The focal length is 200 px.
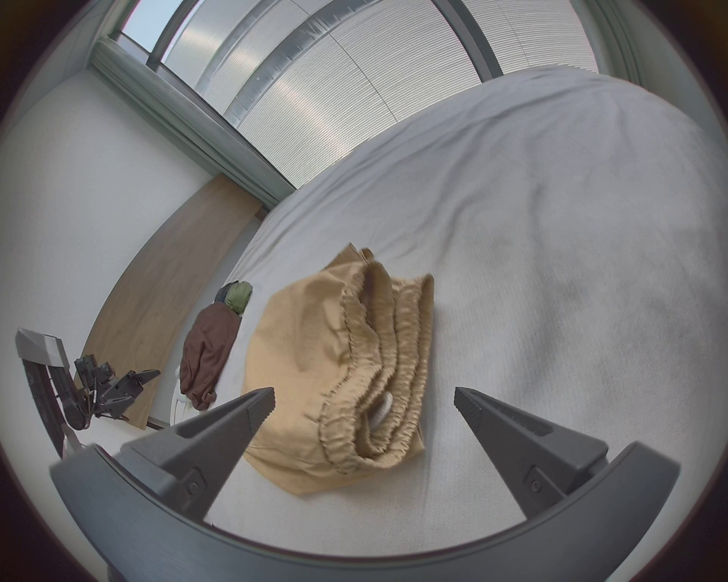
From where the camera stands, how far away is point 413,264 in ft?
0.68

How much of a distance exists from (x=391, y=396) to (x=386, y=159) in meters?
0.56

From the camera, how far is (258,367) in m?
0.20

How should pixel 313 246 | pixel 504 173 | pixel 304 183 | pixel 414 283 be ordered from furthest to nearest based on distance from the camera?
1. pixel 304 183
2. pixel 313 246
3. pixel 504 173
4. pixel 414 283

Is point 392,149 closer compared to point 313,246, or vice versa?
point 313,246

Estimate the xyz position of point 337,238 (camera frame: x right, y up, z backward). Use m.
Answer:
(-0.049, 0.097, -0.357)

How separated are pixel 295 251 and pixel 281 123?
3.518ft

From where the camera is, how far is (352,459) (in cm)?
8.4

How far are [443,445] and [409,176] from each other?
39.1 cm

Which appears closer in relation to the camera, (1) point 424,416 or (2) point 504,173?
(1) point 424,416

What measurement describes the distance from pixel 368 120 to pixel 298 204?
0.65 metres

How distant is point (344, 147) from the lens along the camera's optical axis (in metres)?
1.02

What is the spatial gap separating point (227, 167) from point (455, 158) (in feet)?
4.63

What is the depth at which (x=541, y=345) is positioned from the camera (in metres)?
0.10

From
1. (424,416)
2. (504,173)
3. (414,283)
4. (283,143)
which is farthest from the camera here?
(283,143)

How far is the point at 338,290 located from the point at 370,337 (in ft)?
0.23

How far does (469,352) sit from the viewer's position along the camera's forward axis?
12.8cm

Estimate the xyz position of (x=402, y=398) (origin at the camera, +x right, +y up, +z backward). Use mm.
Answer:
(26, -72, -121)

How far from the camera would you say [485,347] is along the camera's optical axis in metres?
0.12

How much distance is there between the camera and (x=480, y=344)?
12.6 centimetres

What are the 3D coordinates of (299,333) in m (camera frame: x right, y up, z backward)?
(-0.070, -0.046, -0.208)

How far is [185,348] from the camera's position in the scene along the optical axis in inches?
17.82

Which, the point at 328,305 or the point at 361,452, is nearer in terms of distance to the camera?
the point at 361,452
